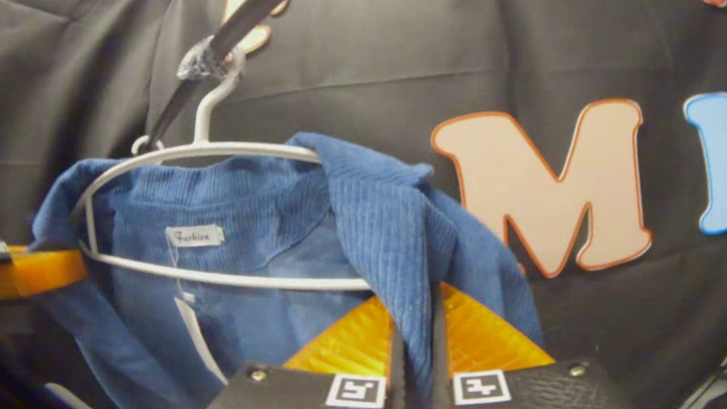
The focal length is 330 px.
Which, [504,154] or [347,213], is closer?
[347,213]

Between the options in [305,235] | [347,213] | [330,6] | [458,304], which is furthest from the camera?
[330,6]

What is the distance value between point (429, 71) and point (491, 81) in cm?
10.0

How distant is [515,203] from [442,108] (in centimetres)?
19.3

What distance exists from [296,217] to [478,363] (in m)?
0.144

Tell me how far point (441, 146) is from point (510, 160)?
102 mm

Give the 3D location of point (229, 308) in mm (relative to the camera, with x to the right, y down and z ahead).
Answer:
(-94, 84, 202)

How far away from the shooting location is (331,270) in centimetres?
18.7

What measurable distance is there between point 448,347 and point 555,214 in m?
0.394

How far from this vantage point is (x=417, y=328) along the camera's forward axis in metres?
0.112

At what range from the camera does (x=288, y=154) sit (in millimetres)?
183

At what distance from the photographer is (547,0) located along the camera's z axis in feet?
1.307

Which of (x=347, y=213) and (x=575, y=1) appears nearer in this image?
(x=347, y=213)

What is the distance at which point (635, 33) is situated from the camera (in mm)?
343

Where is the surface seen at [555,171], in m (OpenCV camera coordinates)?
(0.274, -0.046, 0.404)

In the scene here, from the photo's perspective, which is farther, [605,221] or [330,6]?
[330,6]

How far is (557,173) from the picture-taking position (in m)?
0.403

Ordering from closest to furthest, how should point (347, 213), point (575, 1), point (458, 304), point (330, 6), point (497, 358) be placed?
point (497, 358) → point (458, 304) → point (347, 213) → point (575, 1) → point (330, 6)

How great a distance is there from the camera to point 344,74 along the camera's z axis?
50.4 cm

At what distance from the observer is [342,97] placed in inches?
19.79

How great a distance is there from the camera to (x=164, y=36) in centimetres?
62.8

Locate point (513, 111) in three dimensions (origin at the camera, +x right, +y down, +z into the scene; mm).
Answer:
(220, -152, 422)

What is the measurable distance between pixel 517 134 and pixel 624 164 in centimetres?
18.6
